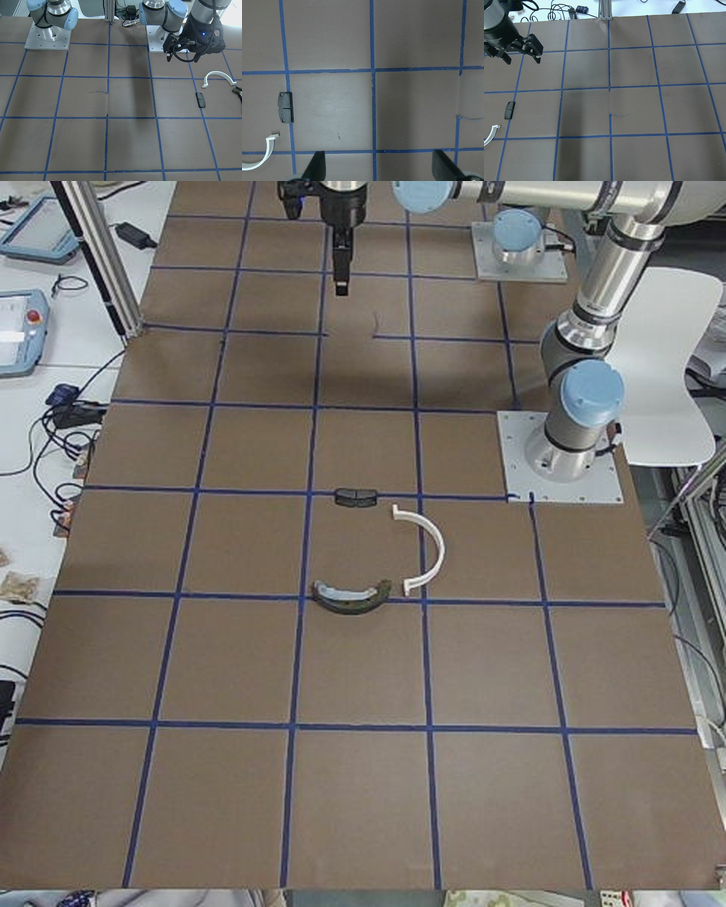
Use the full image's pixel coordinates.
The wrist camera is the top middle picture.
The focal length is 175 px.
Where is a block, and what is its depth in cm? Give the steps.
Pixel: (285, 107)
Edges: (284, 92), (286, 123)
Span in the image = sqrt((286 - 284)**2 + (123 - 92)**2) = 31 px
True span ~ 8.9 cm
Distance = focal length * true span / span in the image = 175 * 8.9 / 31 = 50.2 cm
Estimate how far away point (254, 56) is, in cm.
48.7
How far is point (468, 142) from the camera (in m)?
0.513
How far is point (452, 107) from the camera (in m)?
0.500
